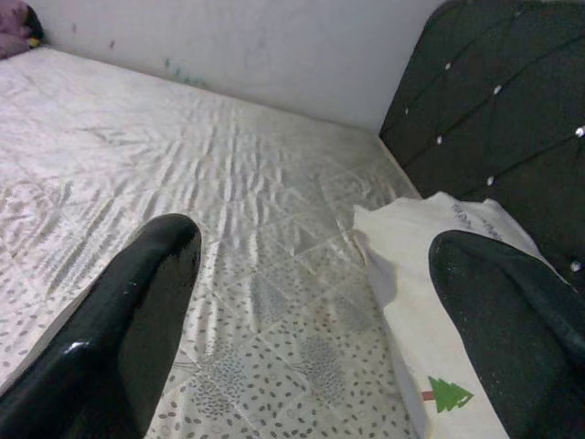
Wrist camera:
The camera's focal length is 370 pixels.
From the camera's viewpoint, the closer of the point at (262, 382) and the point at (425, 31) is the point at (262, 382).
The point at (337, 305) sits 63.7 cm from the camera.
From where the picture was taken, the point at (225, 306) is about 55.8 cm away.
Of the point at (415, 284) and the point at (62, 113), the camera is closer to the point at (415, 284).
The distance between the lens and the point at (60, 279) is 51.4 cm.
